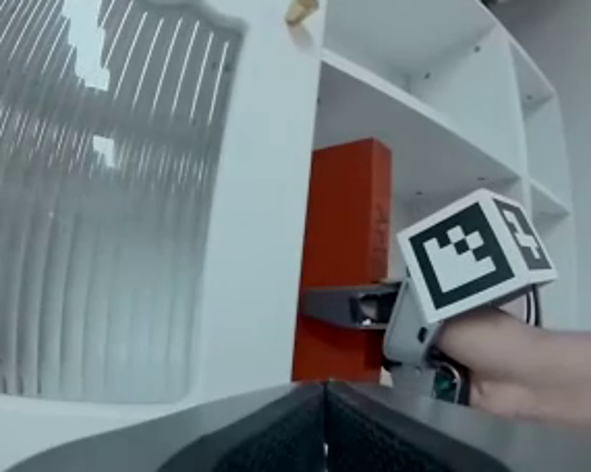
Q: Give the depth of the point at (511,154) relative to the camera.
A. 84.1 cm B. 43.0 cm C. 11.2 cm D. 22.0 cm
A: B.
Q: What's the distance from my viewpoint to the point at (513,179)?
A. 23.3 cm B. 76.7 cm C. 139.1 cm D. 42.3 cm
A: D.
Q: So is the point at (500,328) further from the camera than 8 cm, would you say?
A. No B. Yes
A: B.
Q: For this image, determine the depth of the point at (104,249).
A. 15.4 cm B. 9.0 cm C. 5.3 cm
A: A.
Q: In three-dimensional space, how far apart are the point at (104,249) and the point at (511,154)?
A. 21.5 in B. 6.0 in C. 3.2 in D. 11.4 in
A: A.
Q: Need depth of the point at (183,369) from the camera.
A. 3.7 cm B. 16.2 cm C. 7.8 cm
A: B.
